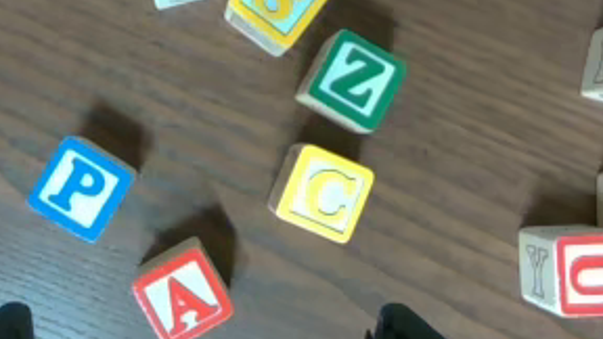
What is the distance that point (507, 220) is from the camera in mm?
308

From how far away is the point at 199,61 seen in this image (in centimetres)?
28.3

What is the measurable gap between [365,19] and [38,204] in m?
0.155

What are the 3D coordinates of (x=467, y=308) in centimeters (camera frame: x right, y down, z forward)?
(6.8, 5.8, 30.7)

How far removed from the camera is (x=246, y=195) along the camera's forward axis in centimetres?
28.9

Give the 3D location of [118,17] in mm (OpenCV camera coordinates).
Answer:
(-78, -64, 277)

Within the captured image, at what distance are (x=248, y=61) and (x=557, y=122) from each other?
5.34 inches

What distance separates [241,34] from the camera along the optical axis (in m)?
0.286

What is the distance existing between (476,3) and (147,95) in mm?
147

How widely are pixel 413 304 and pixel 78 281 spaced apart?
141mm

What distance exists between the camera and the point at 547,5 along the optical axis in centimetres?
30.8

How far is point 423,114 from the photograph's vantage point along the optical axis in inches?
11.83

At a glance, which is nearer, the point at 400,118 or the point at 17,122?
the point at 17,122

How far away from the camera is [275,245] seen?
0.292m

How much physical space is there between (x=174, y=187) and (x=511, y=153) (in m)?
0.144

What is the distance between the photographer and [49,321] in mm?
277

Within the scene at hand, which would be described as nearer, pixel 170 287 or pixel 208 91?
pixel 170 287

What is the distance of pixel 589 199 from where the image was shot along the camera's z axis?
31.4 centimetres

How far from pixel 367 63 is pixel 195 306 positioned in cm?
11.2

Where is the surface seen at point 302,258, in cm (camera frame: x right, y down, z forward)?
(-0.1, 3.7, 29.4)
